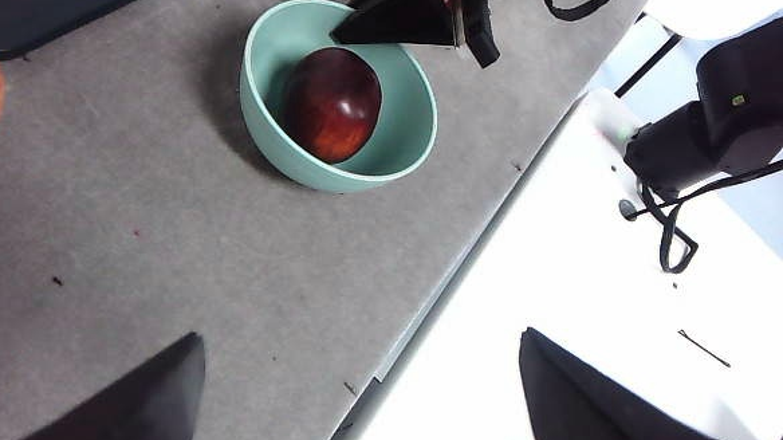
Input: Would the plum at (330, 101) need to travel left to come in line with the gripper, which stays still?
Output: nope
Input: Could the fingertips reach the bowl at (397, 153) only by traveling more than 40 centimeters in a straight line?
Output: nope
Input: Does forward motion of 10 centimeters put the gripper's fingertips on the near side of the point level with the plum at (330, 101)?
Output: yep
